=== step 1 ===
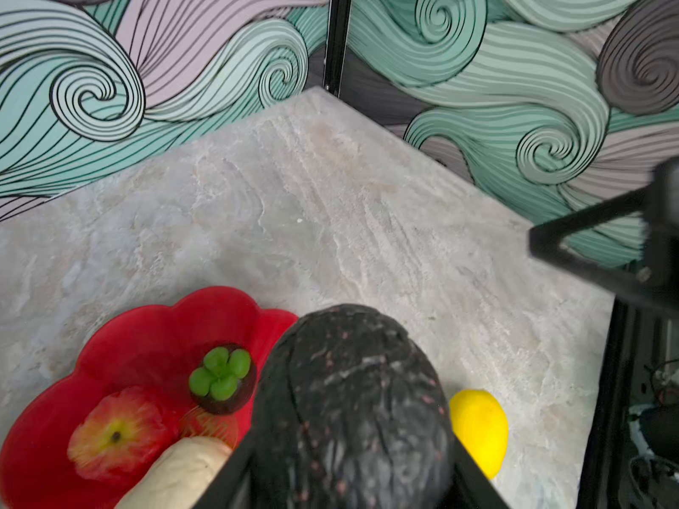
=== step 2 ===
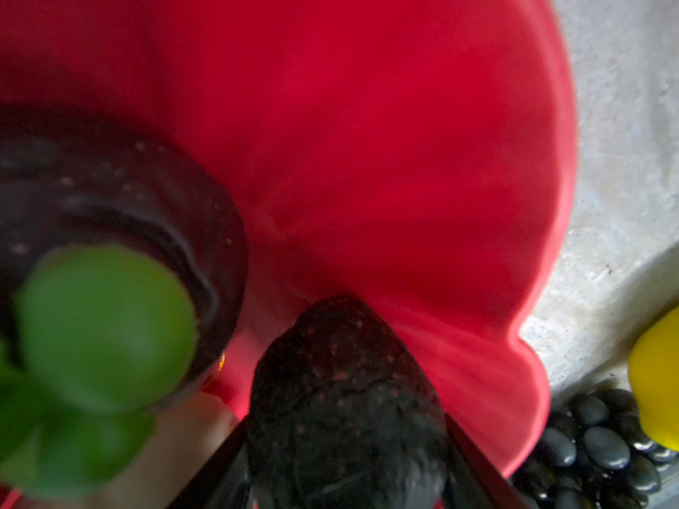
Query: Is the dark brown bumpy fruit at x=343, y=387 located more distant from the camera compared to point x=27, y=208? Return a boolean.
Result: True
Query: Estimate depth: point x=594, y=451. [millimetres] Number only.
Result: 148
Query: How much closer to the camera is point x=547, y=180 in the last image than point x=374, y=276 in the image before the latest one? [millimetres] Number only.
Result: 364
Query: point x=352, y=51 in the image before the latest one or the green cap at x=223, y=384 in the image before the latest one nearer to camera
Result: green cap at x=223, y=384 in the image before the latest one
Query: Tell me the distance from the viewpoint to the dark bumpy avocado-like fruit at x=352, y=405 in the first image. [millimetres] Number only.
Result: 63
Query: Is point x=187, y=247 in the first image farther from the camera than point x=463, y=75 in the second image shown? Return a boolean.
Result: True
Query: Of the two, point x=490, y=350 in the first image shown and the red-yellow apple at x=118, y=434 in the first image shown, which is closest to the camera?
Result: red-yellow apple at x=118, y=434 in the first image shown
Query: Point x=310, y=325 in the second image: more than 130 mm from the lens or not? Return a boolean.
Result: False
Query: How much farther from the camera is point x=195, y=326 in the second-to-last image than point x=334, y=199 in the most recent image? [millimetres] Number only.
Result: 230
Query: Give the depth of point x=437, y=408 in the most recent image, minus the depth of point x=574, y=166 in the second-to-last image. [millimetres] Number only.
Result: -437
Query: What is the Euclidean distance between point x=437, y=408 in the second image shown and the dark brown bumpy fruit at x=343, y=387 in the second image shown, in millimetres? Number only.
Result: 25
